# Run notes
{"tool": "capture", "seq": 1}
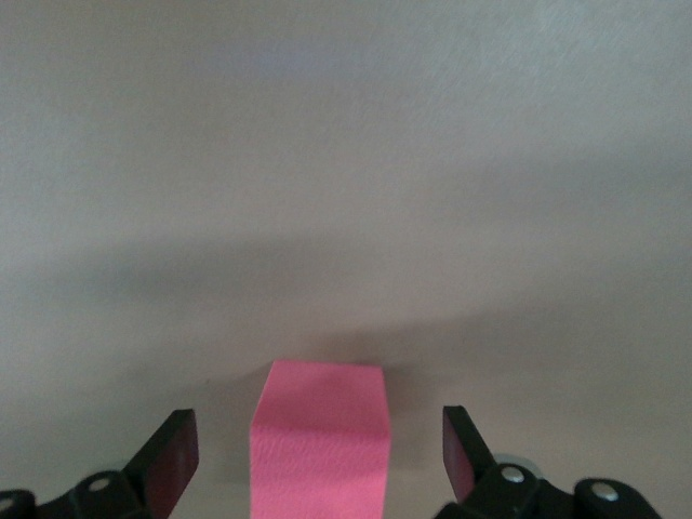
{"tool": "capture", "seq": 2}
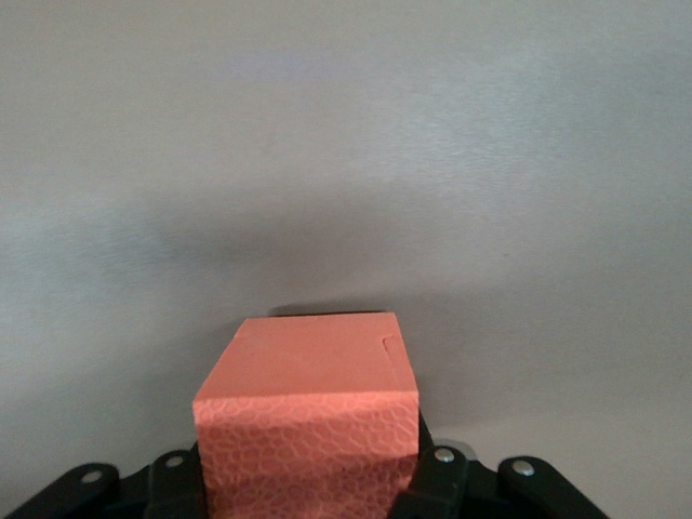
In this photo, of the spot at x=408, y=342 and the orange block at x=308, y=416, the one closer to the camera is the orange block at x=308, y=416.
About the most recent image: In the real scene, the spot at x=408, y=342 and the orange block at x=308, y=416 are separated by 7.8 cm, point to point.
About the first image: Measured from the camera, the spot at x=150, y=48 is 19.1 cm away.
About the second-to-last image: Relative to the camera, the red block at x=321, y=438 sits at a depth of 16.5 cm.
